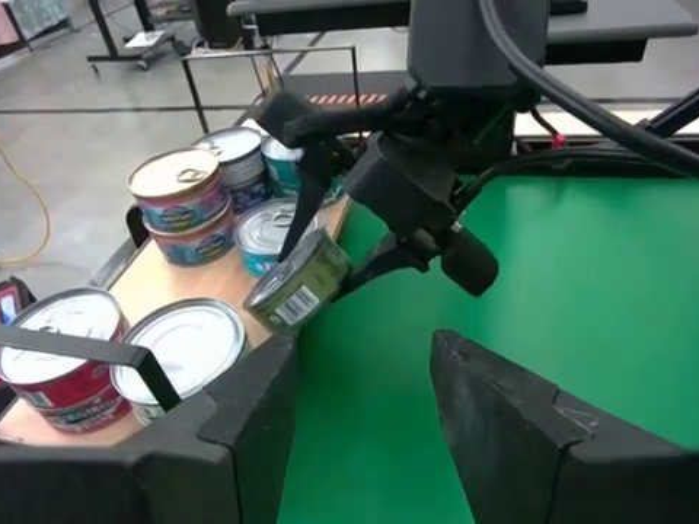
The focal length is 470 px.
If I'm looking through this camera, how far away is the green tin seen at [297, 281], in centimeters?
Approx. 31.7 cm.
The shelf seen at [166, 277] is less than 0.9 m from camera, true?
Yes.
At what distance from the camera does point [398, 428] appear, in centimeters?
Approx. 35.0 cm.
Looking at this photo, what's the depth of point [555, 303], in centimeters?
Approx. 42.9 cm.
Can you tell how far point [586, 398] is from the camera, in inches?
Approx. 14.0 in.
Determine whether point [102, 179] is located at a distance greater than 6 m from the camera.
No.
